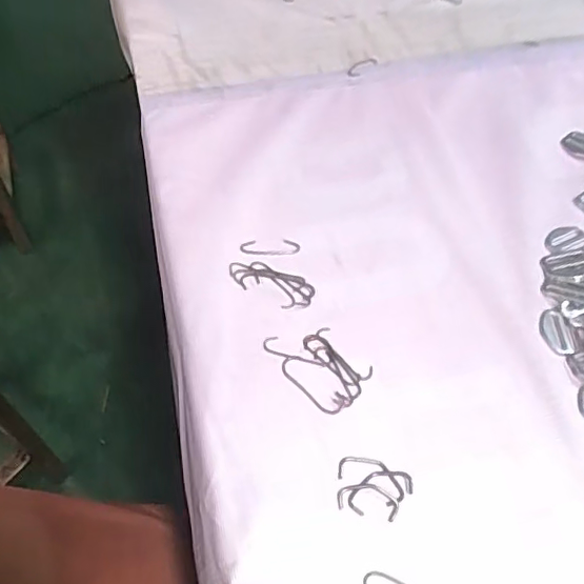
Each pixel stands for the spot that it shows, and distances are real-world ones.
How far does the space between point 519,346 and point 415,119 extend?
0.678ft

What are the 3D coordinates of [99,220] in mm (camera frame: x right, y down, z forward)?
(-458, -169, 1412)

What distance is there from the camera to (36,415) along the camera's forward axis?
1103 millimetres

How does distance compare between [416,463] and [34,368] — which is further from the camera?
[34,368]

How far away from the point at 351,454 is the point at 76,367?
3.264 feet

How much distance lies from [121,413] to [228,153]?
779 millimetres

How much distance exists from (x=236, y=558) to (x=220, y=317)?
147 mm

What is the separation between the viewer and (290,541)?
0.304m

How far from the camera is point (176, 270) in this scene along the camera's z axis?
1.330ft

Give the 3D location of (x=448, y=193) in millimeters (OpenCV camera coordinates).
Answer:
(115, -72, 453)

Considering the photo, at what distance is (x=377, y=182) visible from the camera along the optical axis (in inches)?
18.21

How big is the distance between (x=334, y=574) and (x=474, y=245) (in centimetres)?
23.8

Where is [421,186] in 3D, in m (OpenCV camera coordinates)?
(0.095, -0.078, 0.456)

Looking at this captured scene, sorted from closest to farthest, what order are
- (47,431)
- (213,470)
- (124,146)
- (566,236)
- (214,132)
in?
1. (213,470)
2. (566,236)
3. (214,132)
4. (47,431)
5. (124,146)

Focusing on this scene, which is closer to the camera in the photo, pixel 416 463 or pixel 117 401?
pixel 416 463

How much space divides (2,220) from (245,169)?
1.104 m

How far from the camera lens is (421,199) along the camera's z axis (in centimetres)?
44.9

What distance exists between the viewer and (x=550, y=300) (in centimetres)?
40.0

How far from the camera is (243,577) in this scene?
29.3cm

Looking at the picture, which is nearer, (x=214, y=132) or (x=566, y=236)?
(x=566, y=236)

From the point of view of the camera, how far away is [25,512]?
403mm

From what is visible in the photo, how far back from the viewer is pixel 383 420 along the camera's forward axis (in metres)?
0.345

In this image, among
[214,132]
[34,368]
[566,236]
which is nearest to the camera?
[566,236]
